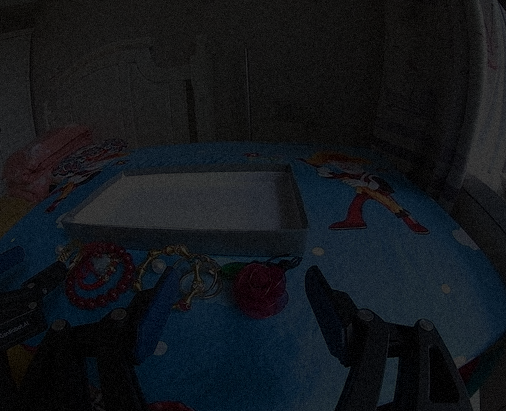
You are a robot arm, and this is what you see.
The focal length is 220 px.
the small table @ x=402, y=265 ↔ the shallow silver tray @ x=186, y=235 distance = 21.5 cm
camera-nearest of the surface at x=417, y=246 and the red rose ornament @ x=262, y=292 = the red rose ornament @ x=262, y=292
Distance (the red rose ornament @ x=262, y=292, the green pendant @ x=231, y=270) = 4.5 cm
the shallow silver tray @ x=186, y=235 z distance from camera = 19.4 cm
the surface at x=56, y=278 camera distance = 12.6 cm
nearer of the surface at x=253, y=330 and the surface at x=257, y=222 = the surface at x=253, y=330
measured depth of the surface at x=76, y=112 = 101.2 cm
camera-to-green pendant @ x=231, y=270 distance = 18.4 cm
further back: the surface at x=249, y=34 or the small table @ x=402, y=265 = the surface at x=249, y=34
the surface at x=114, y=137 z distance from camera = 102.5 cm
